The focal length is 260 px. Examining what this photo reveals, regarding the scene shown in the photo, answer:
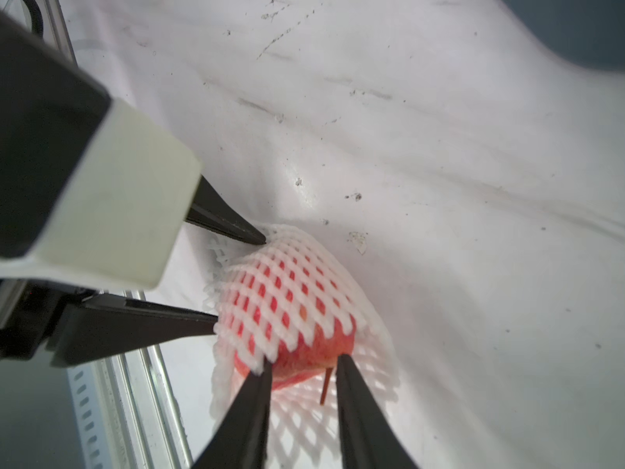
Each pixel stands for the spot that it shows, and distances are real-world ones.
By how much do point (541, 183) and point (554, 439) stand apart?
4.00 inches

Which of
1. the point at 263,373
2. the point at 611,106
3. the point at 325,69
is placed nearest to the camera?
the point at 263,373

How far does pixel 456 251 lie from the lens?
13.3 cm

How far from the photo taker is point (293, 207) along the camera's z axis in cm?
16.8

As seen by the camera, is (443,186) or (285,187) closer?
(443,186)

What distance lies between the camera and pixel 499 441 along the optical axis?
12.5 cm

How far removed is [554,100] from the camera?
119 millimetres

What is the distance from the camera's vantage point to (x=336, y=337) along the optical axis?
10.1 centimetres

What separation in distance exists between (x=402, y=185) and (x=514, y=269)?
0.062 metres

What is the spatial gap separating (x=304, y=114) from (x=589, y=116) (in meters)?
0.137

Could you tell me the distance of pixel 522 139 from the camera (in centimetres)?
12.4

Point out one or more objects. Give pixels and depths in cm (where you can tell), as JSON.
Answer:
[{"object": "apple", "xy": [314, 350], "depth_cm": 9.8}, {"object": "stem", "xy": [325, 385]}, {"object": "foam net", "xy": [285, 276]}]

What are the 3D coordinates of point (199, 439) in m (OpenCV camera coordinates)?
(-0.081, 0.137, 0.190)

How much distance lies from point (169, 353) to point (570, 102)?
0.282 metres

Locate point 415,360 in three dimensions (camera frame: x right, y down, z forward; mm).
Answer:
(52, 60, 139)

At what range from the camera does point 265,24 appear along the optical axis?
7.23 inches

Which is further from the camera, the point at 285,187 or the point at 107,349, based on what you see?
the point at 285,187

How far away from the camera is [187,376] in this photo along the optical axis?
198mm
